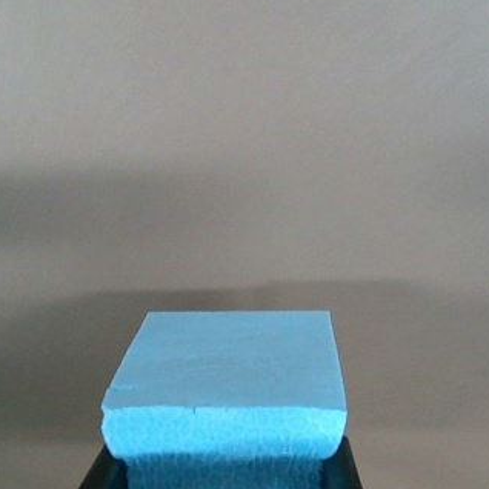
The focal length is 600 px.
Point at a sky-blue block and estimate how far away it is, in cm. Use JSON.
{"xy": [223, 406], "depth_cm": 13.9}
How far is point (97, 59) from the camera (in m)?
0.233
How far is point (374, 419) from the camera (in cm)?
26.8
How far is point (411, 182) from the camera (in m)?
0.242
